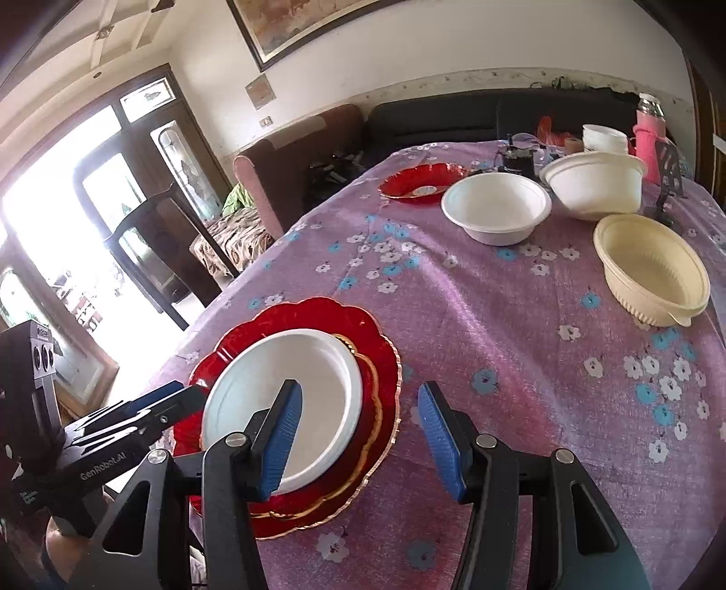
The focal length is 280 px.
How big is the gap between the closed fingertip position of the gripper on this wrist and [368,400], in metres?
0.04

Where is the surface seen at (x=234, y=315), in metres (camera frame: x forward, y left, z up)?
(0.354, 0.169, -0.003)

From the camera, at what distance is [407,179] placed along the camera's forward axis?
1.561 ft

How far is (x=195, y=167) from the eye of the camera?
2540 millimetres

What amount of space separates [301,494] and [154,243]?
39.28 inches

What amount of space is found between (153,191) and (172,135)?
2.357 ft

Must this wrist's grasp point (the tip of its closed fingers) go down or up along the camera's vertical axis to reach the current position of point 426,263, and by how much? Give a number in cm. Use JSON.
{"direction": "up", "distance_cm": 9.1}

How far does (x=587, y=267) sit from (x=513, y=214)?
0.398ft

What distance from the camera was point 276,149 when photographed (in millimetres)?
1203

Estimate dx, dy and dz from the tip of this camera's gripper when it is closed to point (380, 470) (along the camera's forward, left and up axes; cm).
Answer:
(3.8, -1.4, -7.1)

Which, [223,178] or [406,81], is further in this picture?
[223,178]

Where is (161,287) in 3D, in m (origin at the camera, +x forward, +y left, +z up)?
(2.542, 2.205, 0.287)

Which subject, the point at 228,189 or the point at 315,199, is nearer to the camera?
the point at 315,199

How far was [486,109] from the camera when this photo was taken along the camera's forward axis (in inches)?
41.45

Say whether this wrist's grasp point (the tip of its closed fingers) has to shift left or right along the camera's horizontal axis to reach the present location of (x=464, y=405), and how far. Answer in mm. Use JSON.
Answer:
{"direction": "right", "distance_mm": 74}

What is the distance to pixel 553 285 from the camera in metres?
0.22

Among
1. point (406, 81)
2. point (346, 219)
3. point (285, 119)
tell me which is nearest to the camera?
point (346, 219)

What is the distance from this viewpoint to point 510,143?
34.2 centimetres

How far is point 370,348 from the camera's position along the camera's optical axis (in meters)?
0.20

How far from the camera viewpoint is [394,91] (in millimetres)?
1385

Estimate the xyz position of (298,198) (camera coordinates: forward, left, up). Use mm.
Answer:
(1405, 328, 623)

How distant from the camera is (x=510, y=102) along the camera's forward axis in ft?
3.12

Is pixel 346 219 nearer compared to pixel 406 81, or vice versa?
pixel 346 219

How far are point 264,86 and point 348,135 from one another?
116.0 cm

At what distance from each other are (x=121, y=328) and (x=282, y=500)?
3.73 m

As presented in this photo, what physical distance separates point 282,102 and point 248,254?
142.2 cm

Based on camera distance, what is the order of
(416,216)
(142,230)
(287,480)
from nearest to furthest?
(287,480) < (416,216) < (142,230)
